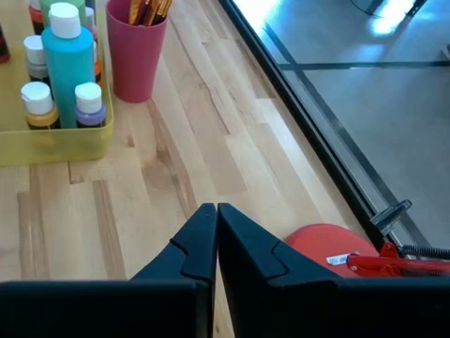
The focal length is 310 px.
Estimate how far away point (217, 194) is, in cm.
39.6
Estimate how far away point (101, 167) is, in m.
0.385
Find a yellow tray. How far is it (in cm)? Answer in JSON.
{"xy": [17, 145], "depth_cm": 33.0}
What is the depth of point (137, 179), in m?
0.386
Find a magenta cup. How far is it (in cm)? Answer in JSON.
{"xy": [135, 40], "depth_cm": 36.7}
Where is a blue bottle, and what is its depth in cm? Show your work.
Pixel: (67, 38)
Edge pixels: (48, 68), (92, 59)
Size in pixels = sqrt((92 - 48)**2 + (68 - 59)**2) = 45 px
Real size ~ 4.6 cm
Depth = focal length * real size / size in pixels = 310 * 4.6 / 45 = 31.7 cm
